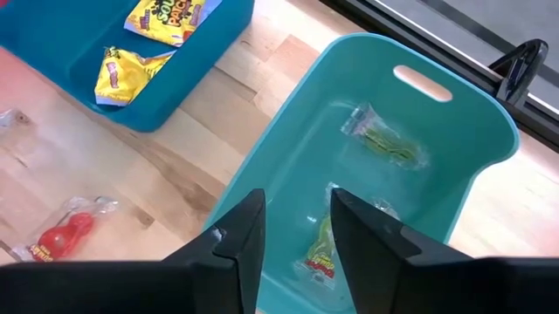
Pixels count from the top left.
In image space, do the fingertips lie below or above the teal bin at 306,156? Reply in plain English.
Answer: The fingertips appear below the teal bin at 306,156 in the image.
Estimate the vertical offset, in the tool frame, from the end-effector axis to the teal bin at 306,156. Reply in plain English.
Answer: It's 0.034 m down in the gripper's frame.
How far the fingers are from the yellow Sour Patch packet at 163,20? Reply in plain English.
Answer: It measures 0.254 m.
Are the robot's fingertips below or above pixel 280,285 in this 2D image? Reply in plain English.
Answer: The robot's fingertips appear above pixel 280,285 in the 2D image.
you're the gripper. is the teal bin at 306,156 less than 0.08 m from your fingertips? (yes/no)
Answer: no
